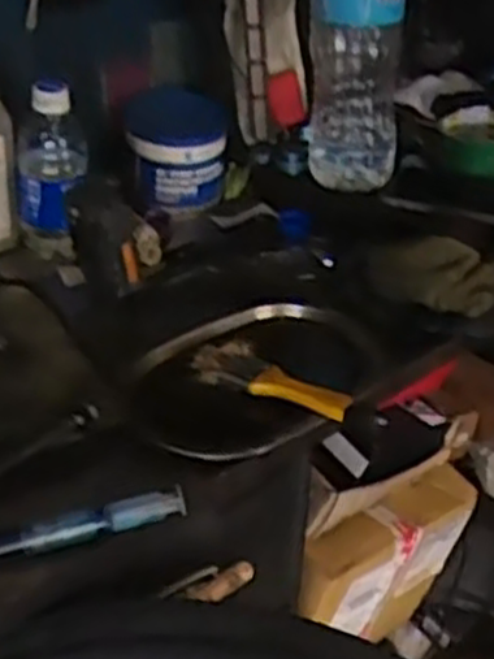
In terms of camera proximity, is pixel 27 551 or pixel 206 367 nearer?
pixel 27 551

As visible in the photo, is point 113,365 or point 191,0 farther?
point 191,0

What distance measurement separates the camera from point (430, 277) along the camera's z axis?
84.7 centimetres

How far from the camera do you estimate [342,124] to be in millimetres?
985

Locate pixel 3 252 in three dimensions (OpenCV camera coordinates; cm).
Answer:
(-22.6, -7.1, 95.0)

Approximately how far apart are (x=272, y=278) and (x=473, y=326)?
214 millimetres

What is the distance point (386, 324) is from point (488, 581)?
0.580 metres

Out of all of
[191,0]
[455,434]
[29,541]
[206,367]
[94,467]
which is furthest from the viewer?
[455,434]

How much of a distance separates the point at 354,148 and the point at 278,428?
0.344m

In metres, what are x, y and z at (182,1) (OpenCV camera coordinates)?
(-0.061, -0.320, 0.981)

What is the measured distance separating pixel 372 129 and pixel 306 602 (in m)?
0.496

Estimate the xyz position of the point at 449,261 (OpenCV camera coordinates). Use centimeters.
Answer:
(17.5, -5.9, 84.4)

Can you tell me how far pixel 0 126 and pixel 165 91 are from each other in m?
0.209

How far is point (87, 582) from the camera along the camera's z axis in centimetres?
68.7

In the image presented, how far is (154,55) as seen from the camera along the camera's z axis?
1016mm

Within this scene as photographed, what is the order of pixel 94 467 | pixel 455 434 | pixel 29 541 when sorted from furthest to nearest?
1. pixel 455 434
2. pixel 94 467
3. pixel 29 541

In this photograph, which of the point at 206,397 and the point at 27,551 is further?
the point at 206,397

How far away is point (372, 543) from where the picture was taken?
110.1 cm

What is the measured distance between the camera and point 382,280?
0.875 metres

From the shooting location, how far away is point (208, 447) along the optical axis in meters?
0.733

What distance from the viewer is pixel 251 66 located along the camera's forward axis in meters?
1.016

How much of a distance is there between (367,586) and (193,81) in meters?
0.596

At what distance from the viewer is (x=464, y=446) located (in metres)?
1.324
